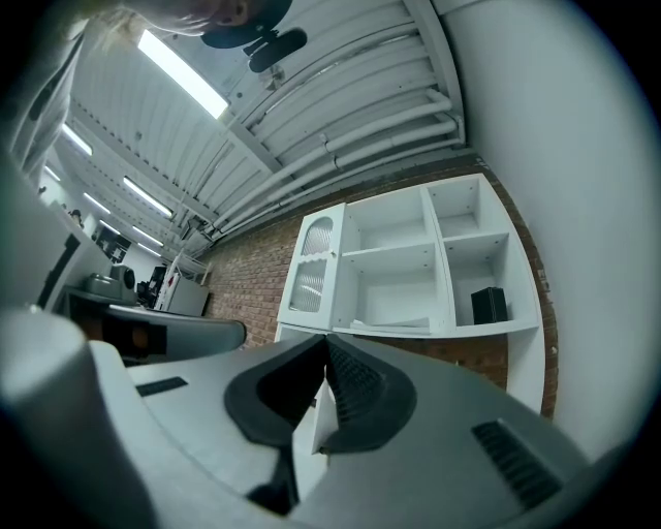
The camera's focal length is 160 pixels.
Q1. What's the range from the camera to the surface at (270, 285) (meters)?
A1. 1.35

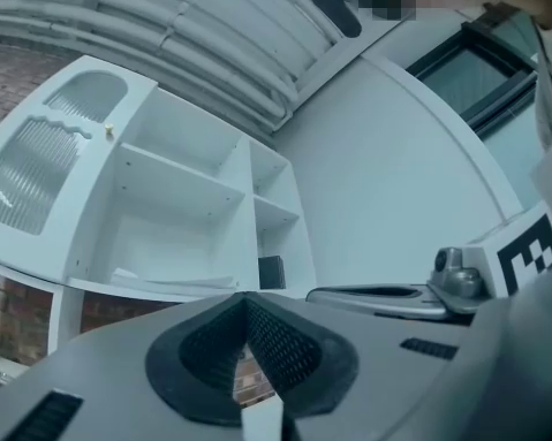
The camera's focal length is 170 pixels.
Q2. What's the range from the camera to the surface at (332, 123) (meters)?
A2. 1.14

